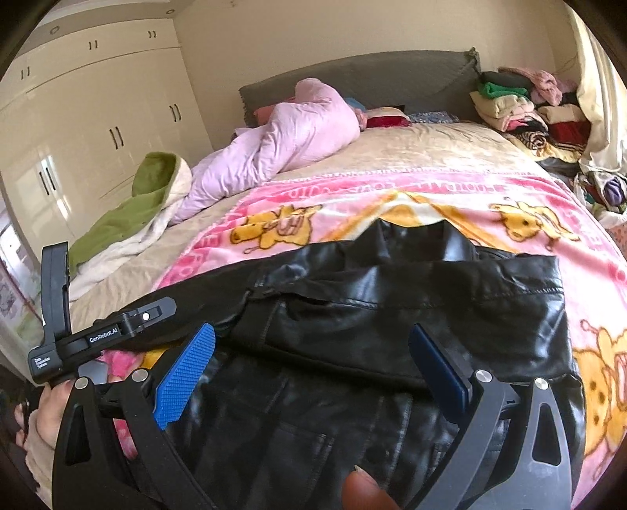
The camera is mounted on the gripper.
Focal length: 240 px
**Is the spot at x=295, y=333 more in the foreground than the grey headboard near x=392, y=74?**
Yes.

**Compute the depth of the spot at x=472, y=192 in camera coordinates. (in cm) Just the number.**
47.0

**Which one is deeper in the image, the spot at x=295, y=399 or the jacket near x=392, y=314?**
jacket near x=392, y=314

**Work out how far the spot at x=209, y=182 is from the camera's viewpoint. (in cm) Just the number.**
80.8

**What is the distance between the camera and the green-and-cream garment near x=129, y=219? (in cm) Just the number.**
67.1

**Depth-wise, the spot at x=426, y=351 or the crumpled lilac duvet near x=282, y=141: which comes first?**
spot at x=426, y=351

